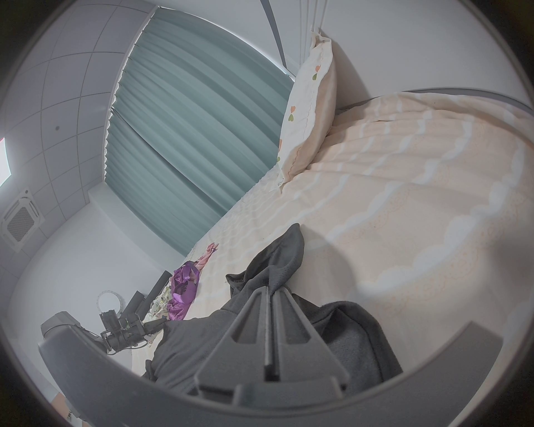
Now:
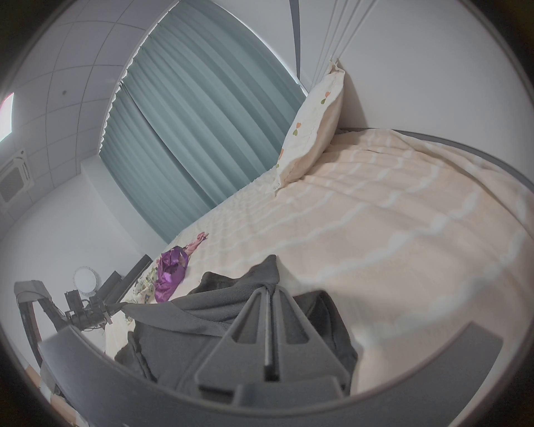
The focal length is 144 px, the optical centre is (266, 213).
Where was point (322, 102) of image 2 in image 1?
[314, 77]
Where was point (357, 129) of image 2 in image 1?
[359, 103]
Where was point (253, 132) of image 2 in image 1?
[250, 132]
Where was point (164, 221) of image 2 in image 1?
[178, 235]
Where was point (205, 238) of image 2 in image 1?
[215, 249]
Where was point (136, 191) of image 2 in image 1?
[147, 211]
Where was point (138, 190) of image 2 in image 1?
[148, 209]
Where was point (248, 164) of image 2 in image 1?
[251, 165]
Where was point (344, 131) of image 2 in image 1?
[345, 110]
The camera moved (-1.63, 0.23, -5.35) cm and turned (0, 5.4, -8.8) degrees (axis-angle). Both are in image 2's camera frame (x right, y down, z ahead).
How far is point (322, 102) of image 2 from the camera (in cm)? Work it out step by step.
Match in image 1: (314, 77)
Lens distortion: too large to triangulate
Depth: about 32.3 cm
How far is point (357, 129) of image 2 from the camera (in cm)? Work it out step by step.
Match in image 1: (359, 103)
Lens distortion: too large to triangulate
Depth: about 41.5 cm
